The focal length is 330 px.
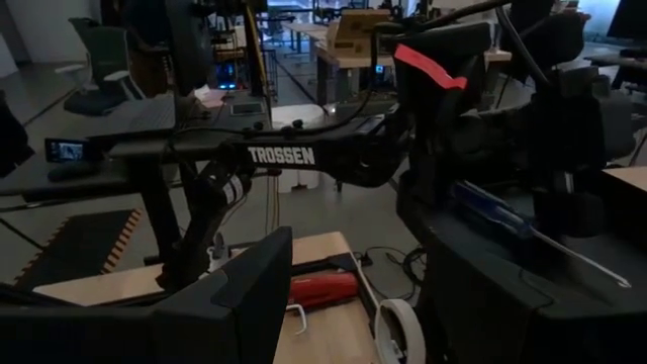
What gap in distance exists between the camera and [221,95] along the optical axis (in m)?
1.330

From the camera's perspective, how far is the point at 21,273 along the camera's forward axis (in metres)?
1.885

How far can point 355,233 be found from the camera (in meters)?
2.144

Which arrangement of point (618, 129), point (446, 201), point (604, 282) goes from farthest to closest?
1. point (446, 201)
2. point (604, 282)
3. point (618, 129)

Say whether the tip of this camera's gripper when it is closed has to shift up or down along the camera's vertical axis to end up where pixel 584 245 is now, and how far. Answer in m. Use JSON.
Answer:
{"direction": "down", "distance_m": 0.042}

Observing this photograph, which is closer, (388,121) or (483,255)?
(483,255)

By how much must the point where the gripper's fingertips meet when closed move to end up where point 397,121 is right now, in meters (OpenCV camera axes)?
(0.051, -0.071, 0.171)

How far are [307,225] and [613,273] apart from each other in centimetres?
198.0

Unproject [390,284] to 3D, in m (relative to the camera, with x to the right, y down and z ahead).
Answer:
(0.342, 0.545, 1.750)

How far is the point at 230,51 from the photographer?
137.64 inches

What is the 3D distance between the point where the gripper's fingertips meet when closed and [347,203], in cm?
233.7

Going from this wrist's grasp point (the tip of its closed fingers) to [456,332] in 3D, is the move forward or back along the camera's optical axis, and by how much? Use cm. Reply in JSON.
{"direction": "back", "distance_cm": 2.6}

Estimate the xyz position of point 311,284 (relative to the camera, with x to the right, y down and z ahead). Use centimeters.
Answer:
(-3.2, 21.8, 70.1)

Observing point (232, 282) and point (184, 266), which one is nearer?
point (232, 282)

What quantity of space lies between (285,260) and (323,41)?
8.082 feet

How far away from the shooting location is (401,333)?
415mm

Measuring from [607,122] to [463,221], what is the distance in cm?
15.1

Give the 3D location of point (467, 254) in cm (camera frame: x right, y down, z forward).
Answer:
(3.6, 1.8, 8.2)

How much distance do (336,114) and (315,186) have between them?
639 mm

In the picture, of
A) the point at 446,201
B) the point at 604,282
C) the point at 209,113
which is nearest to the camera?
the point at 604,282

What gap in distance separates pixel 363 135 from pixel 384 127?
0.83 inches

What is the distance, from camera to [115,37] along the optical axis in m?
2.715

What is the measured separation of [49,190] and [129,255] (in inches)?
48.82

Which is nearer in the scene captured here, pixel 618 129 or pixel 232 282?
pixel 232 282

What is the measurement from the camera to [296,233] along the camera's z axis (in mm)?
2136

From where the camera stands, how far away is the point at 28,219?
2352mm

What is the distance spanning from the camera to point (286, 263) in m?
0.096
